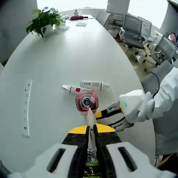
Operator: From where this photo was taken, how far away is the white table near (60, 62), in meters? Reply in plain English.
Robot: The range from the camera to the white table near (60, 62) is 0.395 m.
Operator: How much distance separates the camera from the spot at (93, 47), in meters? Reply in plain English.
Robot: The distance between the lens and the spot at (93, 47) is 0.452 m.
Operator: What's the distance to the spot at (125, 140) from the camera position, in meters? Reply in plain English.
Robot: The range from the camera to the spot at (125, 140) is 0.230 m.
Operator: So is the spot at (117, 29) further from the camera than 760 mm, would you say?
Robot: Yes
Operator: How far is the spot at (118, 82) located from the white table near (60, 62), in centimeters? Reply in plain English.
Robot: A string stretched from the spot at (118, 82) to the white table near (60, 62) would measure 32.0 cm.
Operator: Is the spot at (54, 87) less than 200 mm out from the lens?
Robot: No
